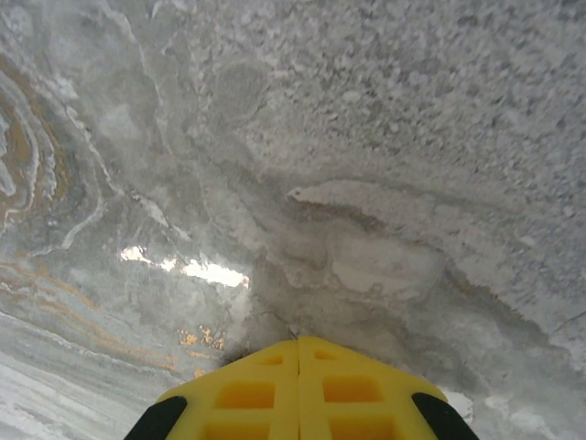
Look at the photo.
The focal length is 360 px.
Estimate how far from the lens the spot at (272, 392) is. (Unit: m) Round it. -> The spot at (272, 392) lies at roughly 0.07 m from the camera.
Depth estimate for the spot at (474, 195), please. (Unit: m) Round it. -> In this image, the depth of the spot at (474, 195) is roughly 0.07 m.
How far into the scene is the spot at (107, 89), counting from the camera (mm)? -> Measured from the camera, the spot at (107, 89) is 79 mm away.
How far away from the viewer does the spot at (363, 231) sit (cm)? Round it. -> The range from the camera to the spot at (363, 231) is 8 cm.
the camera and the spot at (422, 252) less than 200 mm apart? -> yep
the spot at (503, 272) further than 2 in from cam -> yep
